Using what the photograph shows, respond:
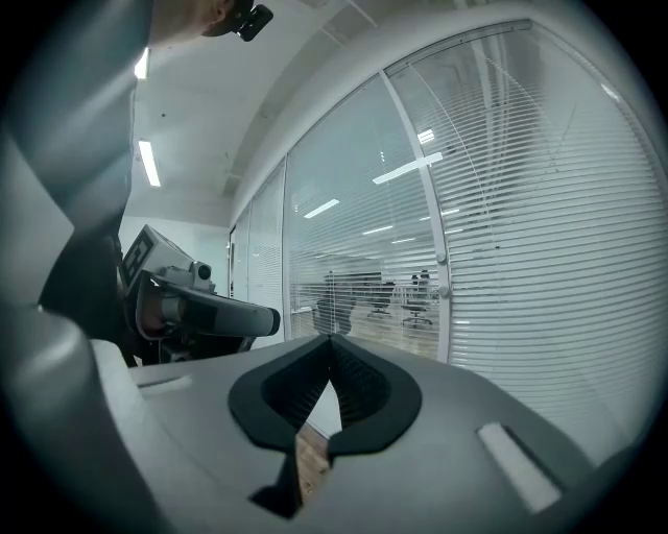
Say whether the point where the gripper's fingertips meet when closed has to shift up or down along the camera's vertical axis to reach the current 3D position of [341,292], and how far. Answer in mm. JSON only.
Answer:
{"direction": "down", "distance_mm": 79}

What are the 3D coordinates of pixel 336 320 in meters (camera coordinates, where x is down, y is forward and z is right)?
(0.269, 0.715, 0.010)

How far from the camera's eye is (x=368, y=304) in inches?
23.70

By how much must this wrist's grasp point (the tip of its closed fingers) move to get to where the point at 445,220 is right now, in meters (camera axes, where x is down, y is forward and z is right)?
(-0.179, 0.293, 0.332)

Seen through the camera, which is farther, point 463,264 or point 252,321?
point 463,264

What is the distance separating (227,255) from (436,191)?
3.85 metres

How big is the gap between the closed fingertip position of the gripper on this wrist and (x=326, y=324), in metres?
0.70

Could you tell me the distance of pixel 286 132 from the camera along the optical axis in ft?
4.27

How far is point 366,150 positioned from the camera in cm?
62.2

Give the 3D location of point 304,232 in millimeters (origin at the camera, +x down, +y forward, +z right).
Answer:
(-191, 935, -183)

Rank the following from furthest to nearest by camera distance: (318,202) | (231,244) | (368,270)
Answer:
1. (231,244)
2. (318,202)
3. (368,270)

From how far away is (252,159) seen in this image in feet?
7.56

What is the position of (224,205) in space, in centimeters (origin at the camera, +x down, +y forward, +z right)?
(-138.0, 320.8, -261.8)

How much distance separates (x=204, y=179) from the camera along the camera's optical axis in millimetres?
2533

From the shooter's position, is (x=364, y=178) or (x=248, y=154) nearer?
(x=364, y=178)

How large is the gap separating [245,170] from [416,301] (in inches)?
136.25

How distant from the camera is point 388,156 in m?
0.54

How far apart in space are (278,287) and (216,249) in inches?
114.11

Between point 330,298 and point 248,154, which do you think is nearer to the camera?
point 330,298

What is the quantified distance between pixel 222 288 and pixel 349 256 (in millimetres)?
3434

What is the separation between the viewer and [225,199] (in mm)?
3224

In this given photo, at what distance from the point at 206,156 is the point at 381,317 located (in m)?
3.55

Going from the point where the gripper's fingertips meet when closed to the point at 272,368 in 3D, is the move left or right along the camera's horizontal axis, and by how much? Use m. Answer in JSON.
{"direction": "left", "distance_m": 0.022}

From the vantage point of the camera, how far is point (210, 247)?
9.604 feet

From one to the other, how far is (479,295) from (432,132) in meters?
0.55

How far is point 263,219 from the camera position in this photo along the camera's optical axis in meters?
1.49

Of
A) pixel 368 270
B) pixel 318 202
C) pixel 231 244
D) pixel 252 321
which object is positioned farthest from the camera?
pixel 231 244
